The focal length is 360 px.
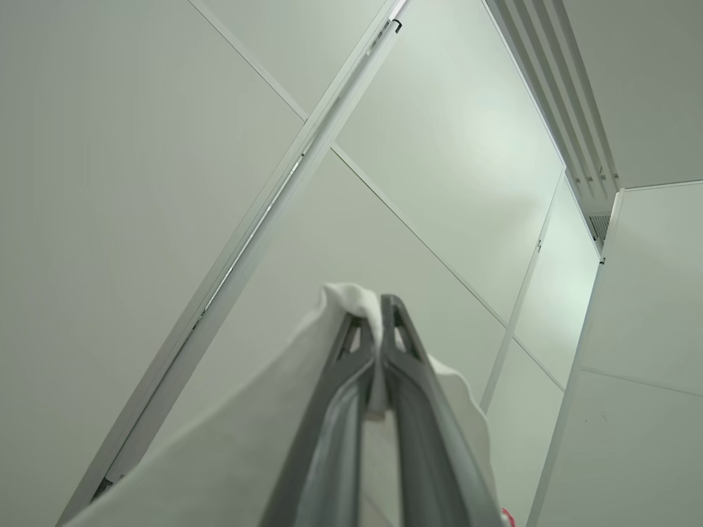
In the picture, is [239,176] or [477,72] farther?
[477,72]

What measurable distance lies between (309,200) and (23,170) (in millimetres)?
429

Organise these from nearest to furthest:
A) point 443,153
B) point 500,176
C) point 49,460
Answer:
point 49,460 < point 443,153 < point 500,176

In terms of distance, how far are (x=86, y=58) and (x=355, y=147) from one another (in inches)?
18.15

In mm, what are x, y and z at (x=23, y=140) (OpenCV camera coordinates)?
(-447, -169, 515)

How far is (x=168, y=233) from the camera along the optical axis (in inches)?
24.97

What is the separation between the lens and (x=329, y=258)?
77.7 cm

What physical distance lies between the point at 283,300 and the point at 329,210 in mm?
210

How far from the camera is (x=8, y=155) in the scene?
0.507 m

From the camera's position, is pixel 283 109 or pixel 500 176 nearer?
pixel 283 109

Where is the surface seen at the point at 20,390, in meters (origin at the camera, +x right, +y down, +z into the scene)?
(-0.473, 0.181, 0.523)

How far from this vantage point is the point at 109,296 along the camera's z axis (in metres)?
0.592

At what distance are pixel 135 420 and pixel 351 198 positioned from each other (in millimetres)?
575

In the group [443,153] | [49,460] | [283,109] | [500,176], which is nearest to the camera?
[49,460]

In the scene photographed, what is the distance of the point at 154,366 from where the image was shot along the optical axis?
635mm

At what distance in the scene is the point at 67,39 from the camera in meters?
0.526

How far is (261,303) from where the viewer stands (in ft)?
2.305

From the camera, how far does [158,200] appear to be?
62.1 centimetres

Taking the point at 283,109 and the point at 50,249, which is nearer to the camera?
the point at 50,249

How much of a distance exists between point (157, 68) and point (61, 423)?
1.868 feet

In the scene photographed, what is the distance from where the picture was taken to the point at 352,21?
0.770 metres

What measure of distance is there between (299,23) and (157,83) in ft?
0.934

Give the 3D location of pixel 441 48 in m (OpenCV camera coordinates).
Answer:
(0.235, -0.556, 0.923)
